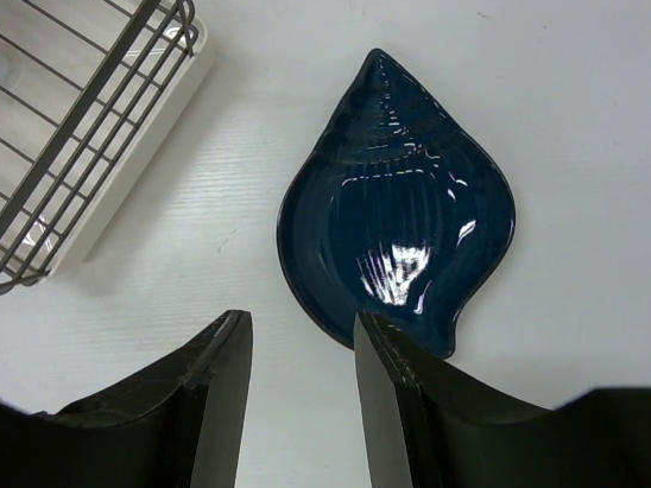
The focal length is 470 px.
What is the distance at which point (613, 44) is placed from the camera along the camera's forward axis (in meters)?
0.359

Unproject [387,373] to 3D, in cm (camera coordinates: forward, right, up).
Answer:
(9.1, 1.2, -2.5)

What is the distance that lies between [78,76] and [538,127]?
35.0 centimetres

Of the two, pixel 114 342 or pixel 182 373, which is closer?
pixel 182 373

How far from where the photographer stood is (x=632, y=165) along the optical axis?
35.4 cm

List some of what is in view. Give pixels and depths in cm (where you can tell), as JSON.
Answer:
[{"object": "rack", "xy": [45, 126]}, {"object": "dark blue shell-shaped plate", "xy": [400, 216], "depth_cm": 32.9}]

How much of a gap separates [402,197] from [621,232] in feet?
0.547

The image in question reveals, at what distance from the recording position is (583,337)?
34.8cm

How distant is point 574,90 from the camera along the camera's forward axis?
1.172ft

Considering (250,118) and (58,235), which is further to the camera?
(250,118)

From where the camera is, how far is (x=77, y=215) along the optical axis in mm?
308

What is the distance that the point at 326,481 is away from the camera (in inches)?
13.56

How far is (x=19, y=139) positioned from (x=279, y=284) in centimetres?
23.0

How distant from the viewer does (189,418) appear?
7.4 centimetres

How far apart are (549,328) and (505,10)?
24.1cm

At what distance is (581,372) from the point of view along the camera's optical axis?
1.136 ft

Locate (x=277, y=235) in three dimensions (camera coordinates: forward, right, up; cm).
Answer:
(32.3, -3.4, 0.6)
